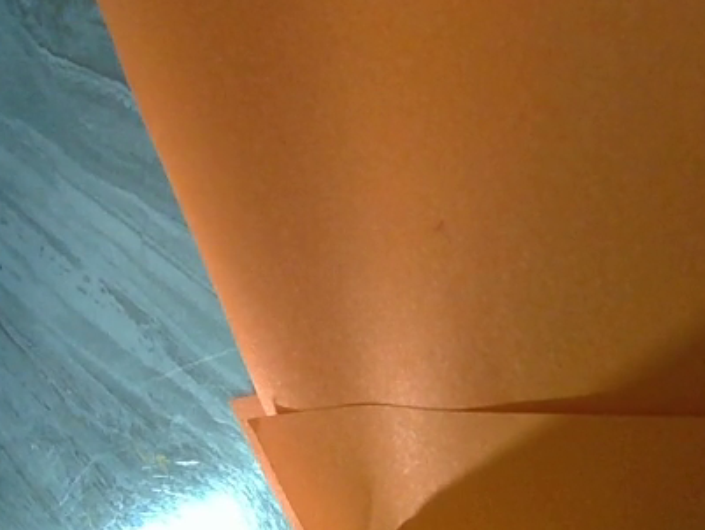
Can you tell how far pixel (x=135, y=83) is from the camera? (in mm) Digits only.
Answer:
93
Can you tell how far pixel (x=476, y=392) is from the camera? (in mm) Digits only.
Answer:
70
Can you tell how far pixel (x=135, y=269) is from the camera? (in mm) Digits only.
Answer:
110
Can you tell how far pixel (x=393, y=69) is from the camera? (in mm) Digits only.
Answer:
65
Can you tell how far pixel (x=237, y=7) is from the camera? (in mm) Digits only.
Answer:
74
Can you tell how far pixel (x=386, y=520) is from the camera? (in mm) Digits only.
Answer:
85
